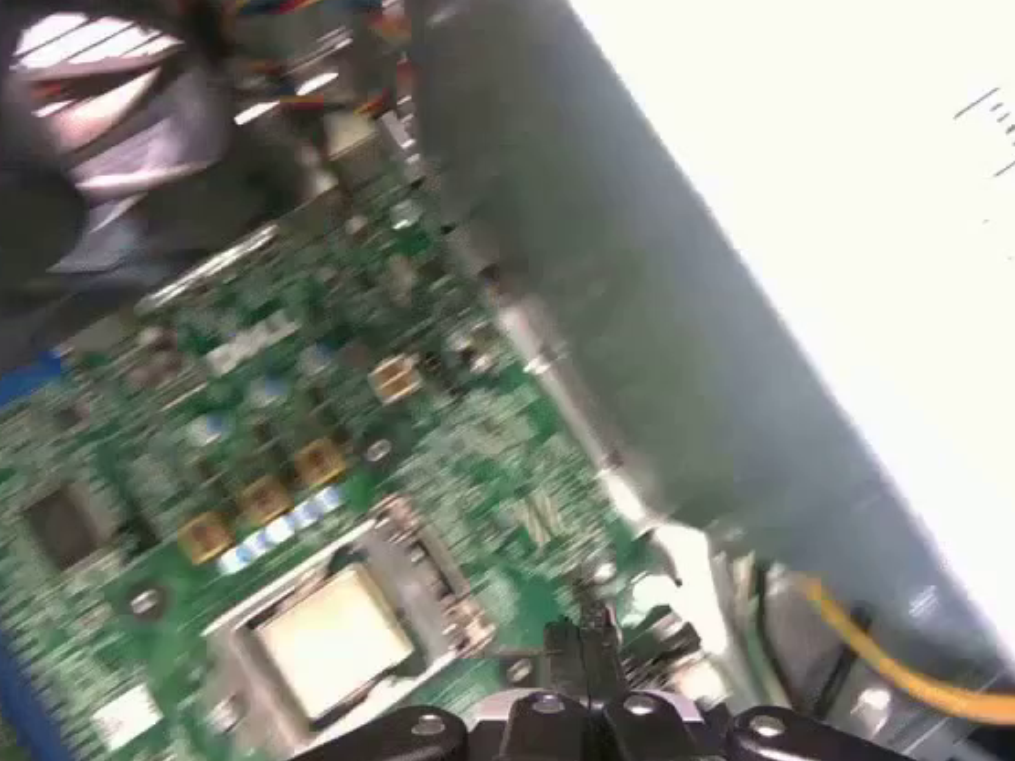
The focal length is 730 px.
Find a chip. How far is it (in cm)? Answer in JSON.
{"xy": [63, 527], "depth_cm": 18.4}
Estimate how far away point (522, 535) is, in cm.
19.5
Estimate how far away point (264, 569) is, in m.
0.19
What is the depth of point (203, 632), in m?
0.18
